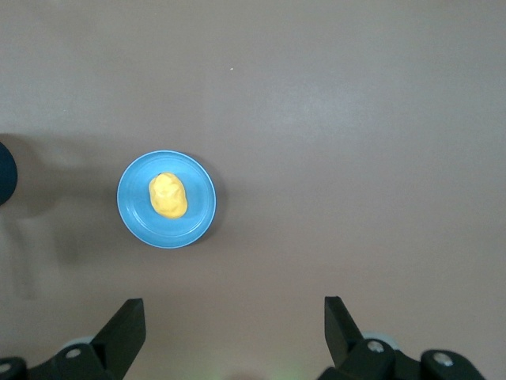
In a list sorted by decreasing x-coordinate, would an object exactly at the image centre come after or before the potato?
before

Should someone behind the camera, looking the same way, grab the potato with their left or right hand to avoid reaching across their body?
left

